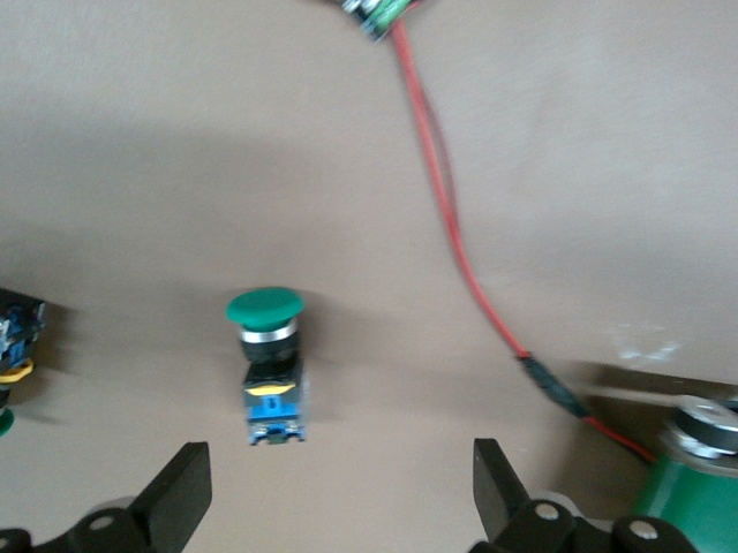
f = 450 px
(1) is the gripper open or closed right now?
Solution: it's open
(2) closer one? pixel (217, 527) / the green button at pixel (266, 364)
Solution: The green button at pixel (266, 364).
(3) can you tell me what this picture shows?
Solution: a robot gripper's two black fingers are over a plain light surface with a green-capped push button switch, a similar part at the left edge, a red wire and a green object with a metal and black top at the lower right.
